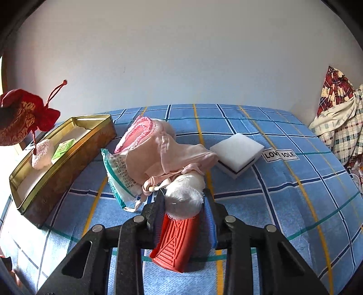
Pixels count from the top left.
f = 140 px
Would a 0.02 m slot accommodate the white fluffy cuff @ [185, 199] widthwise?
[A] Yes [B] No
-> [B] No
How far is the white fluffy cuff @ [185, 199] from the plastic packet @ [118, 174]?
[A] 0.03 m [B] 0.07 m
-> [B] 0.07 m
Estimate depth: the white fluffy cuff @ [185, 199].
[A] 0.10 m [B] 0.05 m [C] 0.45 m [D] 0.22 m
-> [A] 0.10 m
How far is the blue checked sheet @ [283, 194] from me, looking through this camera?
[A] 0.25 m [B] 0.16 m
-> [B] 0.16 m
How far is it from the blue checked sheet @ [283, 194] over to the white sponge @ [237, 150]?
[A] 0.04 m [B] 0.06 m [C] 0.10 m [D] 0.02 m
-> [C] 0.10 m
